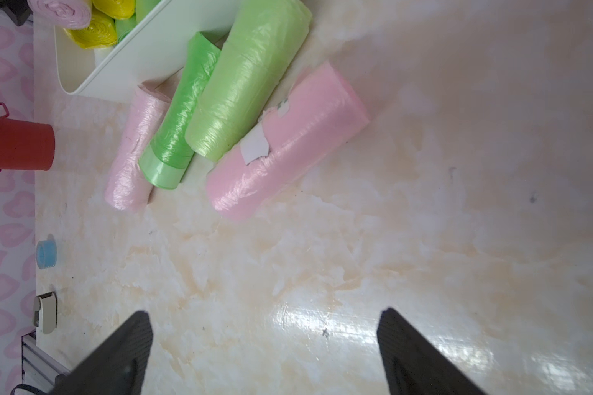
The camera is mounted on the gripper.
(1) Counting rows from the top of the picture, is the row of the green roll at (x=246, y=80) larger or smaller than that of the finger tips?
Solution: The row number is smaller for the green roll at (x=246, y=80).
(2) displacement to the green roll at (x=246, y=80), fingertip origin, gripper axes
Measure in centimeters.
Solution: Getting the fingertips onto the green roll at (x=246, y=80) requires moving 1.2 centimetres left, 6.2 centimetres up and 14.8 centimetres forward.
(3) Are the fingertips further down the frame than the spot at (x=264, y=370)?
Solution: No.
